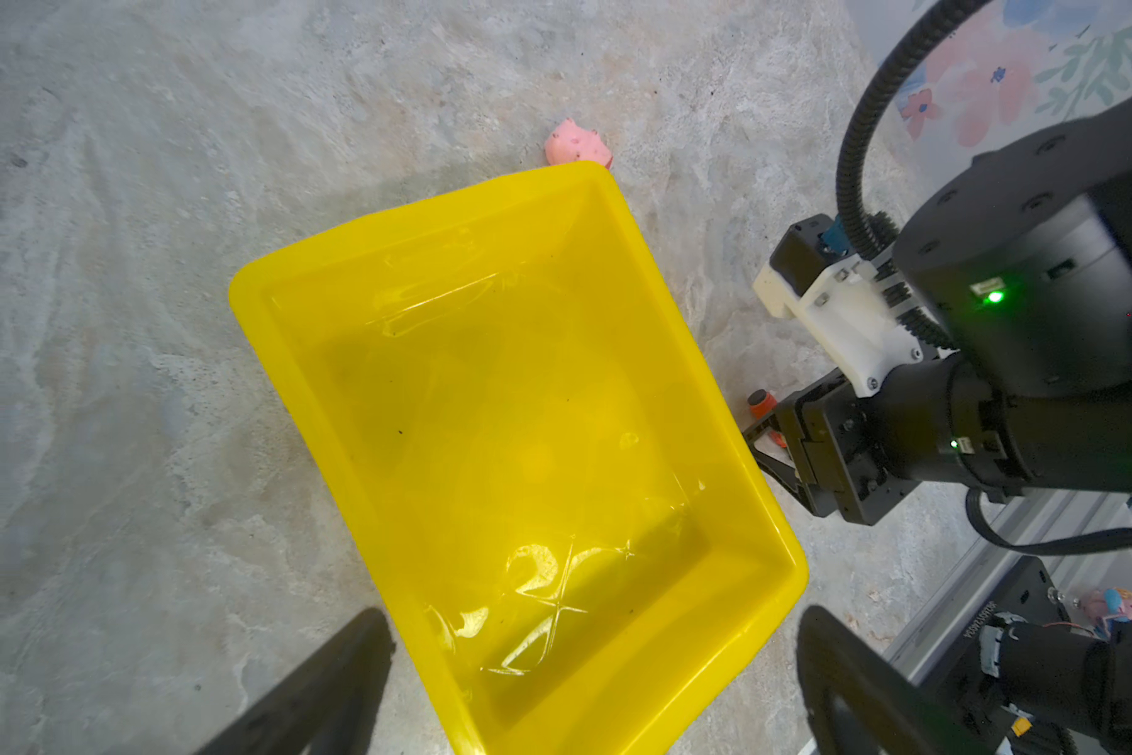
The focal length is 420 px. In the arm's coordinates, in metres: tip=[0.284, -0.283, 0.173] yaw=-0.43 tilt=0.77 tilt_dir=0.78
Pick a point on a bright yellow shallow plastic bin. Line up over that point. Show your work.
Bright yellow shallow plastic bin: at (471, 339)
Spot straight below the gripper: (501, 551)
Gap right in the picture ≈ -0.023 m
Gap up in the picture ≈ 0.114 m
Picture right, in the arm's axes = (cos(yaw), sin(yaw)) = (cos(-0.43), sin(-0.43)) = (0.909, -0.417)
Picture up, in the arm's axes = (-sin(yaw), cos(yaw)) = (0.417, 0.909)
Move = gap right · picture right + gap up · picture up = -0.023 · (0.909, -0.417) + 0.114 · (0.417, 0.909) = (0.027, 0.113) m
New position = tip + move = (0.284, -0.283) + (0.027, 0.113) = (0.311, -0.170) m
Length of the move = √(0.027² + 0.113²) = 0.116 m
Lined up already (within 0.02 m)? 0.116 ≥ 0.02, so no
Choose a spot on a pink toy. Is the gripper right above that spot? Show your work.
Pink toy: at (572, 143)
Spot straight below the gripper: (501, 551)
Gap right in the picture ≈ 0.031 m
Gap up in the picture ≈ 0.241 m
Picture right, in the arm's axes = (cos(yaw), sin(yaw)) = (cos(-0.43), sin(-0.43)) = (0.909, -0.417)
Picture up, in the arm's axes = (-sin(yaw), cos(yaw)) = (0.417, 0.909)
Move = gap right · picture right + gap up · picture up = 0.031 · (0.909, -0.417) + 0.241 · (0.417, 0.909) = (0.129, 0.206) m
New position = tip + move = (0.284, -0.283) + (0.129, 0.206) = (0.413, -0.077) m
Length of the move = √(0.129² + 0.206²) = 0.243 m
Lined up (within 0.02 m)? 0.243 ≥ 0.02, so no
